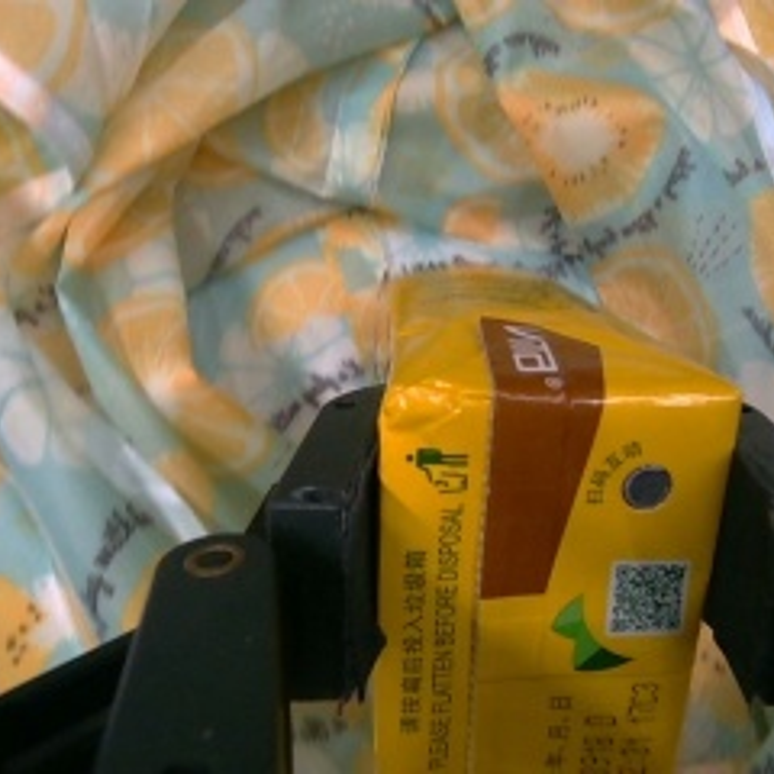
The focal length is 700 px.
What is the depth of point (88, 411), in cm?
14.5
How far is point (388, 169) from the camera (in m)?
0.191
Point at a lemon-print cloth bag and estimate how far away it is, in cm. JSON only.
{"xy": [120, 214], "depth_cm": 15.5}
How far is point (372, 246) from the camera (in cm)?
20.0
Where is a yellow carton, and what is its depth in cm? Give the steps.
Position in the image: (556, 427)
Endpoints: (382, 520), (714, 529)
Span in the image = √((714 − 382)² + (529 − 520)²) = 332 px
Actual span ≈ 3.9 cm
Distance from the camera = focal length × actual span ÷ span in the image = 700 × 3.9 ÷ 332 = 8.2 cm
